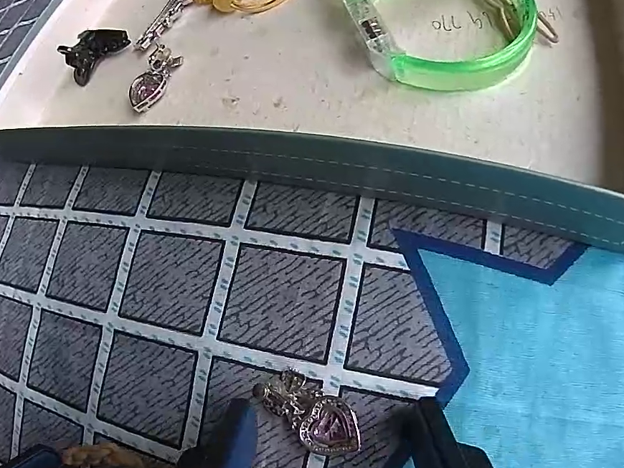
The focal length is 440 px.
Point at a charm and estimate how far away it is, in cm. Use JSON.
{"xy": [325, 423], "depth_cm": 12.7}
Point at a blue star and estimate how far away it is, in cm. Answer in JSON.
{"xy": [567, 381], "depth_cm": 12.1}
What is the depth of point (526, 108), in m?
0.140
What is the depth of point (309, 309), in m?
0.140
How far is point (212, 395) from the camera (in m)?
0.138
